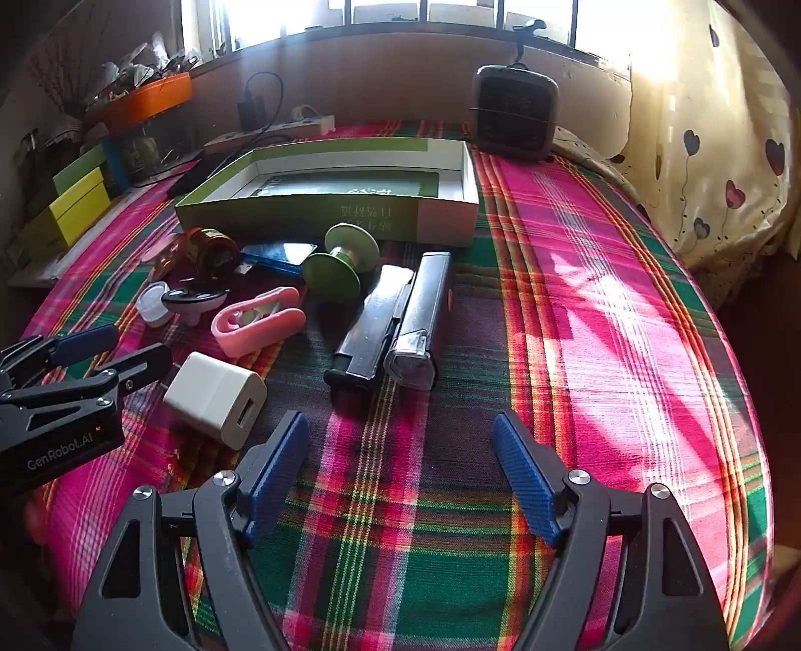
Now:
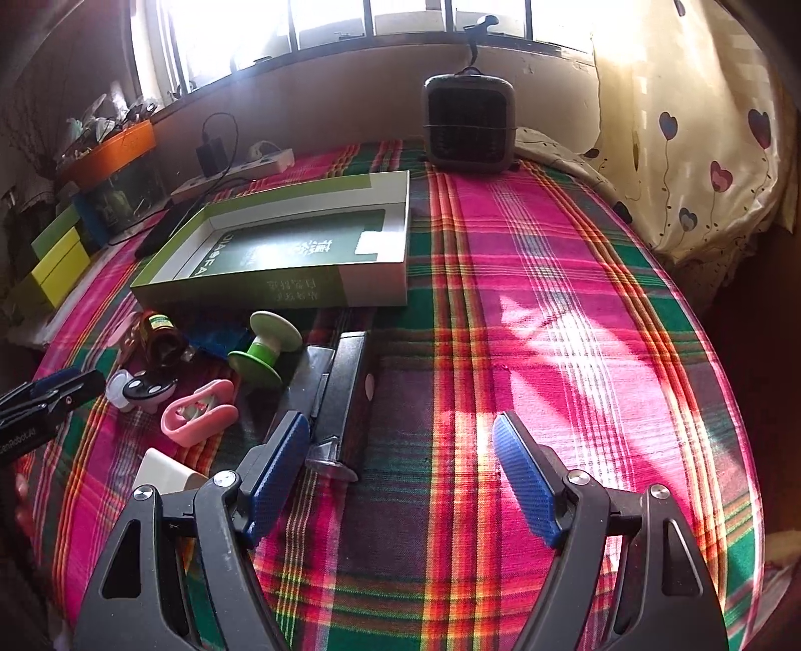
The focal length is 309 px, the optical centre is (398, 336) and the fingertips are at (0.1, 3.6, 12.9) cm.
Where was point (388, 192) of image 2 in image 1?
[443, 157]
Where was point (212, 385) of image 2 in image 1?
[277, 291]
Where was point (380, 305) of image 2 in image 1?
[446, 243]
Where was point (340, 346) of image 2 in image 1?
[423, 262]
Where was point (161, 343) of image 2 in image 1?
[215, 253]
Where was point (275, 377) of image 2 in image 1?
[355, 282]
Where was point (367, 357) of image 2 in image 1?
[449, 274]
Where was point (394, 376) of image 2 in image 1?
[465, 301]
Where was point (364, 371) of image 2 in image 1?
[447, 284]
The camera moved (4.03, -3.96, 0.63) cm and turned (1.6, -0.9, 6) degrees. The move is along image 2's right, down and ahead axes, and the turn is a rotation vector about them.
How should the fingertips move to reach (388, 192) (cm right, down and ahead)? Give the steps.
Same point in image 1: (443, 157)
Lens distortion: too large to triangulate
Depth ≈ 27.3 cm
Right of the camera ≈ -1.0 cm
Down from the camera ≈ -13.7 cm
From the fingertips = (right, down, depth) - fingertips = (-1.0, -13.7, 27.3) - (0.1, 3.6, 12.9) = (-1.1, -17.3, 14.4) cm
Between the fingers? no
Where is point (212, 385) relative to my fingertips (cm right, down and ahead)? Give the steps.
Same point in image 1: (277, 291)
Lens distortion: too large to triangulate
Depth ≈ 14.4 cm
Right of the camera ≈ -10.1 cm
Down from the camera ≈ 2.7 cm
From the fingertips = (right, down, depth) - fingertips = (-10.1, 2.7, 14.4) - (0.1, 3.6, 12.9) = (-10.2, -0.9, 1.5) cm
Between the fingers? no
